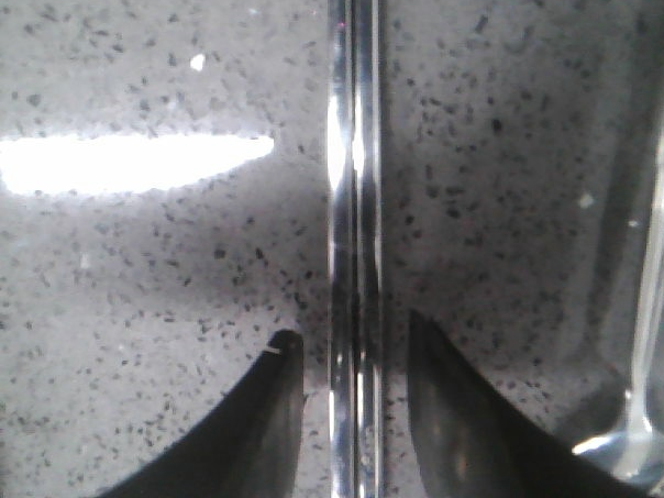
Input: Does the oval-bowled silver spoon lie closer than 4 centimetres to the tips of the claw? Answer yes or no.
Output: no
